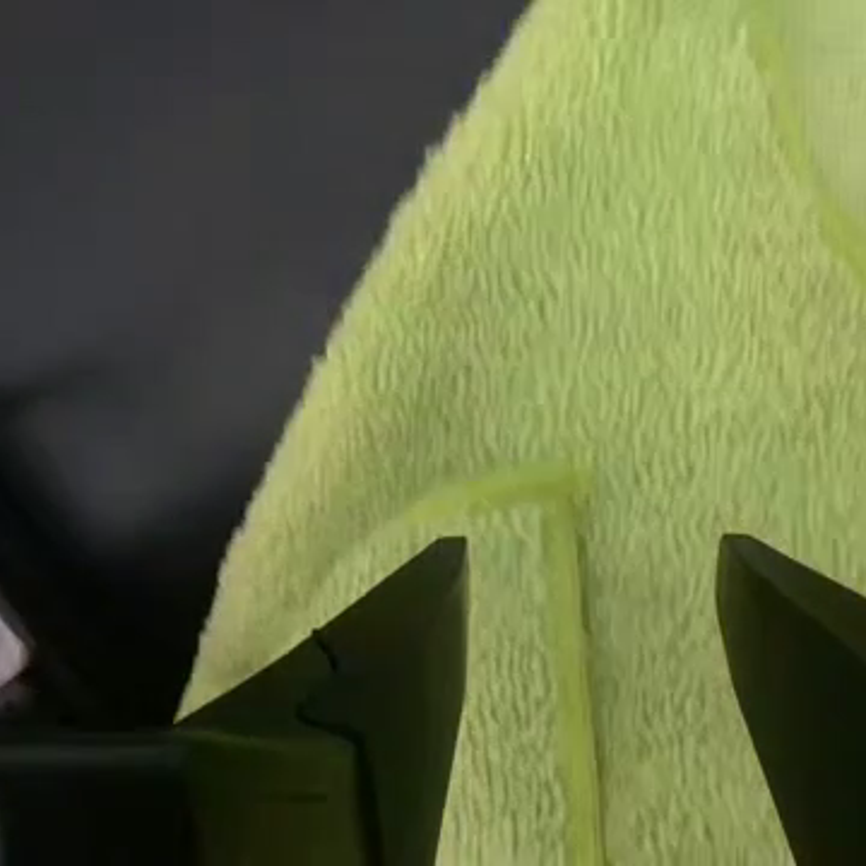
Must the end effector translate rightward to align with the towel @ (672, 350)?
Yes.
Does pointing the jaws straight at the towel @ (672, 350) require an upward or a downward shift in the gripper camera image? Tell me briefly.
In the camera picture, the vertical way to aim at the towel @ (672, 350) is up.
